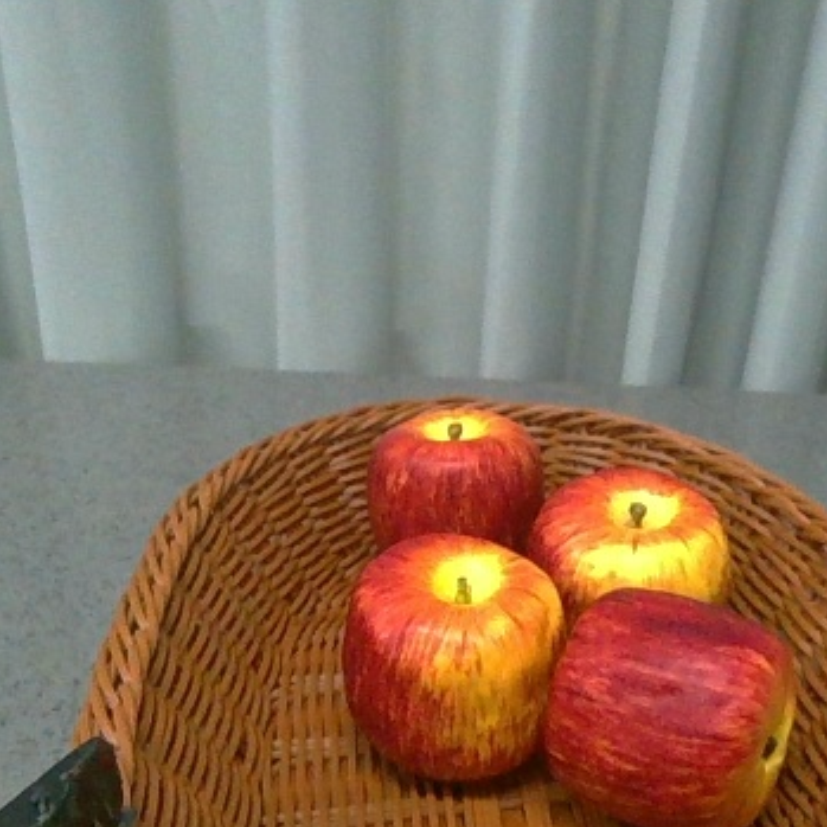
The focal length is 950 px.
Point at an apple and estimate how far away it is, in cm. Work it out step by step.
Position in the image: (669, 707)
Opposite edges: (553, 687), (786, 742)
Size in pixels = √((786 − 553)² + (742 − 687)²) = 239 px
Actual size ≈ 6.6 cm
Distance = focal length × actual size / size in pixels = 950 × 6.6 / 239 = 26.2 cm
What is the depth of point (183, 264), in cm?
66.7
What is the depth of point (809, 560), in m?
0.330
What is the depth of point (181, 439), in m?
0.547
